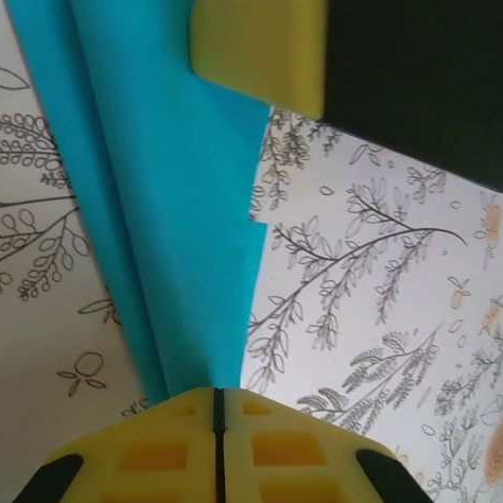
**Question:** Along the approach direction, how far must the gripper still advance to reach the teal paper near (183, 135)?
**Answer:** 0.024 metres

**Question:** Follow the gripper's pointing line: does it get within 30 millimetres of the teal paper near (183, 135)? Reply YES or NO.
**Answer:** NO

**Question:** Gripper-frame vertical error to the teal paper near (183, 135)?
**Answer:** up by 0.056 metres

